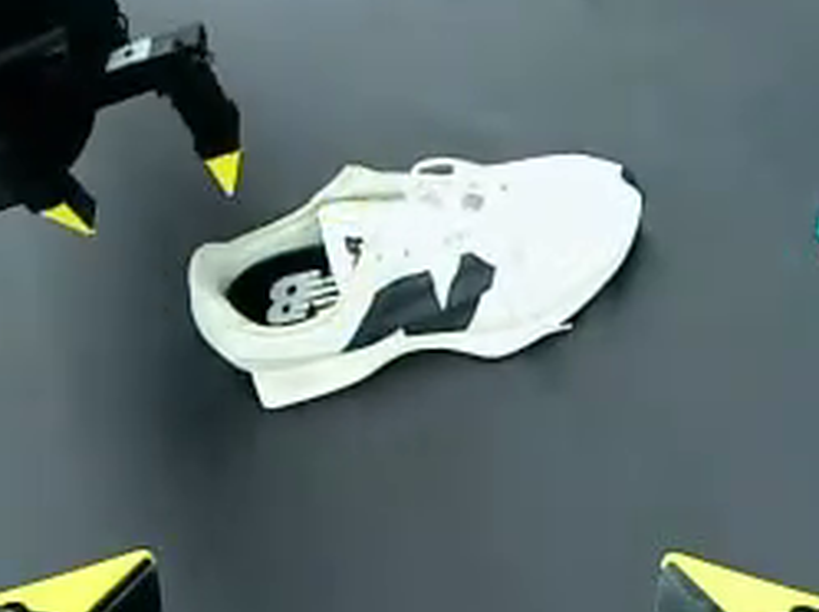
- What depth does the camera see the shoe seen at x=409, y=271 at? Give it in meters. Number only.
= 0.386
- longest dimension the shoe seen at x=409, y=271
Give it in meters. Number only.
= 0.286
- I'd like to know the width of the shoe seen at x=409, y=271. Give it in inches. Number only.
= 4.4
